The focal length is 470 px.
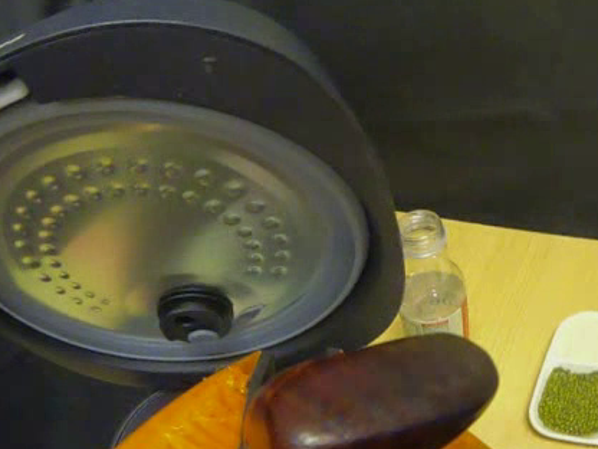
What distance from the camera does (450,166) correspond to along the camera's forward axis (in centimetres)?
53.1

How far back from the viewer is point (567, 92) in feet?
1.291

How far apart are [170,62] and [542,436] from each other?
40.2 centimetres

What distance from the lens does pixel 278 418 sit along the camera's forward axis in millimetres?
68

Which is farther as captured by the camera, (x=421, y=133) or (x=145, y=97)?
(x=421, y=133)

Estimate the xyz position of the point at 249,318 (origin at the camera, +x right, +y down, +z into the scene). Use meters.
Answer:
(-0.027, 0.058, 0.244)

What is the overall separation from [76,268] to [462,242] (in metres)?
0.455

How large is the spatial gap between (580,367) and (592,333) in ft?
0.143

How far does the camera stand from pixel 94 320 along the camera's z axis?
0.772 ft

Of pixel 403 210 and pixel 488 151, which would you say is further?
pixel 403 210

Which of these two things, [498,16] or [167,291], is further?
[498,16]

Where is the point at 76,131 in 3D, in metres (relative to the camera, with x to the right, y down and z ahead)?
(-0.076, -0.034, 0.140)

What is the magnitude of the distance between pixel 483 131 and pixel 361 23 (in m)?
0.193

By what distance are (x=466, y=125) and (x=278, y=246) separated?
1.209ft

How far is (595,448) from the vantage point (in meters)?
0.276

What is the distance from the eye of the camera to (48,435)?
75.1cm

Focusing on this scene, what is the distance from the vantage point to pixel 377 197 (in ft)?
0.537

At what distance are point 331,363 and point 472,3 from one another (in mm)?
438

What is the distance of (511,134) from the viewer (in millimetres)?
460

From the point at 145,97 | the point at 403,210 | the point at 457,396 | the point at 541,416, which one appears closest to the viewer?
the point at 457,396

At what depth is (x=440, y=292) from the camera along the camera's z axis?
1.063 ft

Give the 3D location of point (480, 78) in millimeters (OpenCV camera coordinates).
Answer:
(192, -169, 432)

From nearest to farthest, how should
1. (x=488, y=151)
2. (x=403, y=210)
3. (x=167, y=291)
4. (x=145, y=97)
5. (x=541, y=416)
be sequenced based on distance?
1. (x=145, y=97)
2. (x=167, y=291)
3. (x=541, y=416)
4. (x=488, y=151)
5. (x=403, y=210)
